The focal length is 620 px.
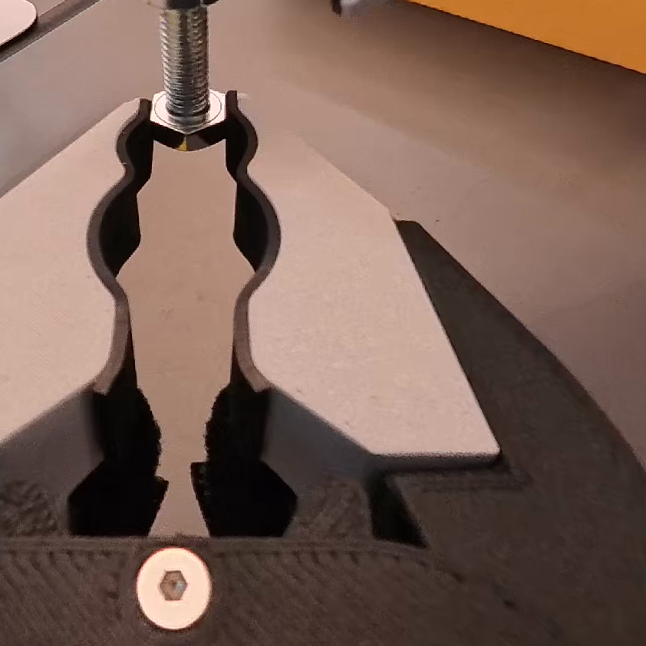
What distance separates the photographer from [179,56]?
4.30 inches

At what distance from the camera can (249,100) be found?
34.5 centimetres

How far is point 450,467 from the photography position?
7.3 centimetres

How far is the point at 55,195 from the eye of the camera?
0.303 feet

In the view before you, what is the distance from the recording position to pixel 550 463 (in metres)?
0.075

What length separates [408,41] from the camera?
0.379 meters

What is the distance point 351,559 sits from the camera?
60 millimetres

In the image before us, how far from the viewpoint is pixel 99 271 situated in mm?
83
